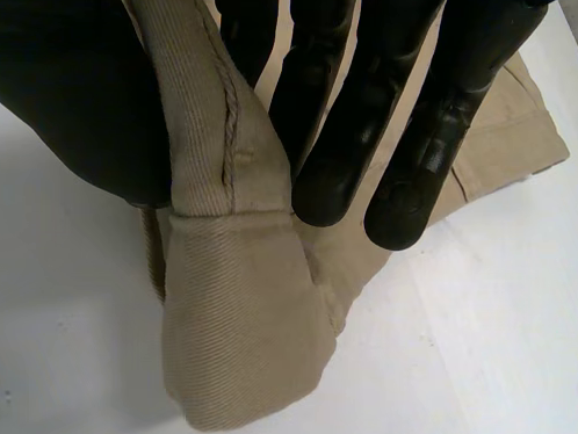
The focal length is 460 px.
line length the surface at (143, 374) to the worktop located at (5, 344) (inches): 1.6
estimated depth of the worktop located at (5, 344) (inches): 4.6
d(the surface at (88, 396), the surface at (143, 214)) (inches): 2.3
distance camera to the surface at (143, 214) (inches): 6.0
